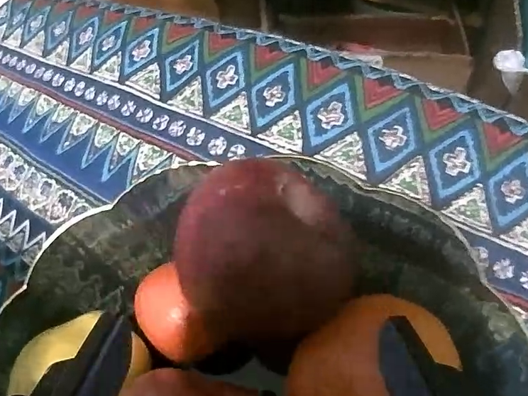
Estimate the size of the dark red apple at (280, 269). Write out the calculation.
Real span ≈ 6.7 cm
Edges: (193, 189), (331, 316)
Apparent span = √((331 - 193)² + (316 - 189)²) = 188 px
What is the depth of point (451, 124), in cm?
21.1
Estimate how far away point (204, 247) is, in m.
0.150
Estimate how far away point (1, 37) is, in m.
0.351
